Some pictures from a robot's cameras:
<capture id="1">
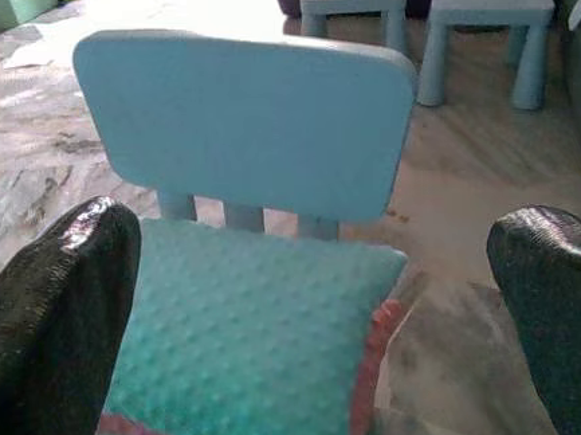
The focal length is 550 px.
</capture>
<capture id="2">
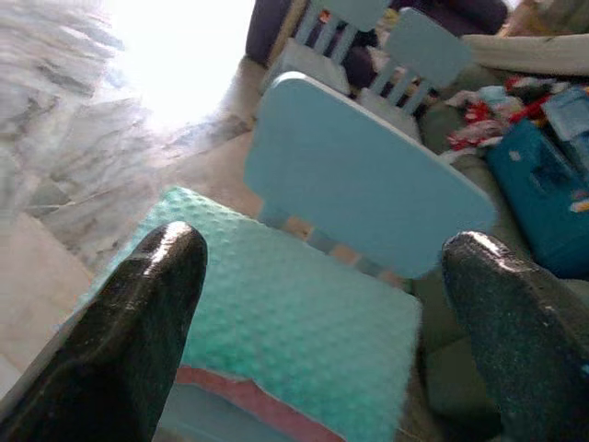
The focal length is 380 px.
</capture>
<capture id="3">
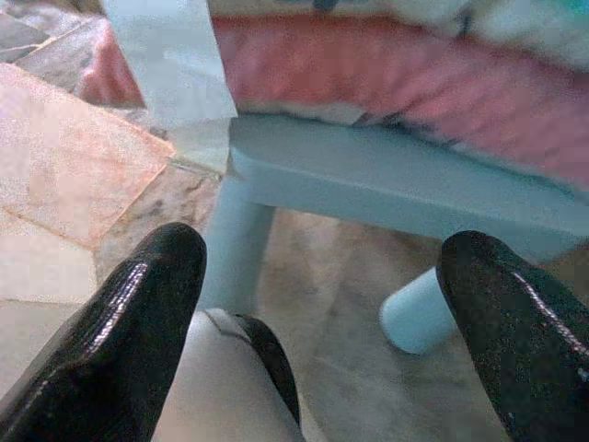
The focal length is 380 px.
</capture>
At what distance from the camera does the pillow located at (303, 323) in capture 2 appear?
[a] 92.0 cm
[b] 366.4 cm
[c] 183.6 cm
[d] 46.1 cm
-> d
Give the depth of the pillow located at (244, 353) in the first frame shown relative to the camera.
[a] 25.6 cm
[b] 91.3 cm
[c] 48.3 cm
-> c
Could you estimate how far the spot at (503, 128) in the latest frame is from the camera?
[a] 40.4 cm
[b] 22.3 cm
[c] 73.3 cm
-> b
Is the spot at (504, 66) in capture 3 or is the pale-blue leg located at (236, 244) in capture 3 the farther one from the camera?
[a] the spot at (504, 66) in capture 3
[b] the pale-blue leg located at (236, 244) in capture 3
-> b
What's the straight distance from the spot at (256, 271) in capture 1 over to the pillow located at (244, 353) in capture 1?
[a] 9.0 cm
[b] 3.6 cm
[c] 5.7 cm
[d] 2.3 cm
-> a
